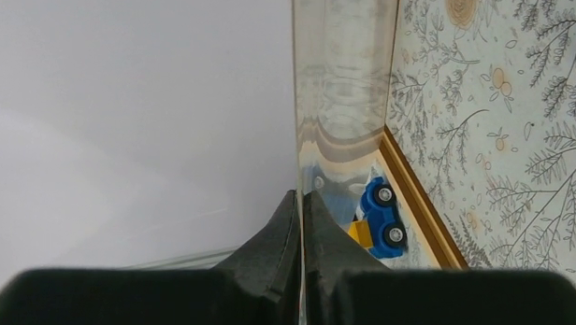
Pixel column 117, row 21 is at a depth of 50 centimeters.
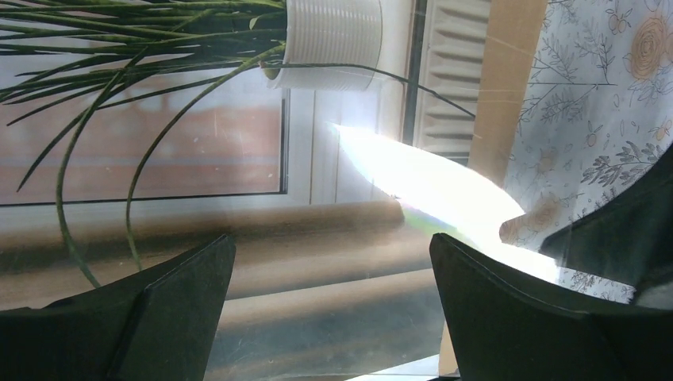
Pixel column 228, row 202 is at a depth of 15 centimeters.
